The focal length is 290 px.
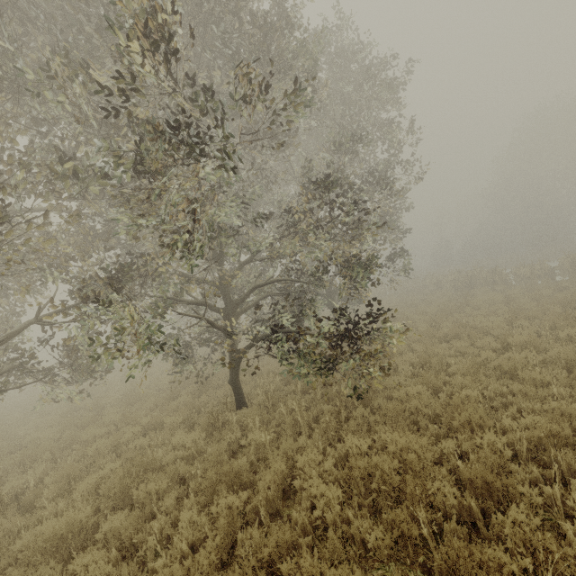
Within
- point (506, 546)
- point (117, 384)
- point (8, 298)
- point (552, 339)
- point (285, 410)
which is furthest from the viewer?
point (117, 384)

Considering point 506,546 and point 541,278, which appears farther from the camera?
point 541,278

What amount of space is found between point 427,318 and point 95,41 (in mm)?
16041

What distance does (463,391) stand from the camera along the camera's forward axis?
6379mm

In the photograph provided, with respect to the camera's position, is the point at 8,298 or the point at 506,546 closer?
the point at 506,546

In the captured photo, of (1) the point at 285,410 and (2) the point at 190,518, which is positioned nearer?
(2) the point at 190,518

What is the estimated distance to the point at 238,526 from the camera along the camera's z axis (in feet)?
14.4

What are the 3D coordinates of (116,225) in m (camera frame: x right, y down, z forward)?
(-5.26, -1.92, 8.83)

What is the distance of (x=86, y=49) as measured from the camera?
231 inches

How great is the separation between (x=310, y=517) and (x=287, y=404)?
3.14m

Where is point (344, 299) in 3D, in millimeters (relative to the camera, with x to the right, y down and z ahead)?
(3488, 698, 17859)

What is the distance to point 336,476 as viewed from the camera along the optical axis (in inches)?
204

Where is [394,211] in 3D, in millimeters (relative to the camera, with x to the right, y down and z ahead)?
(5552, -4006, 14992)

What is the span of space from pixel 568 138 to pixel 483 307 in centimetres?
3214

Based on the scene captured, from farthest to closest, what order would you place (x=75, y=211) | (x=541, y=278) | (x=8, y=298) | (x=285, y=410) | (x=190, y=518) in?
1. (x=541, y=278)
2. (x=8, y=298)
3. (x=285, y=410)
4. (x=75, y=211)
5. (x=190, y=518)

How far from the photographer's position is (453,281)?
24484 mm

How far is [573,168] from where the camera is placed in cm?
3453

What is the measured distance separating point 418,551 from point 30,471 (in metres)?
9.97

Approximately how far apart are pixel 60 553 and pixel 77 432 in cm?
637

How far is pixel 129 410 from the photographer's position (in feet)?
35.9

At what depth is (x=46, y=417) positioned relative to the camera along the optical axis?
41.2 feet

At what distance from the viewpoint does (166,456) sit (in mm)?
6875
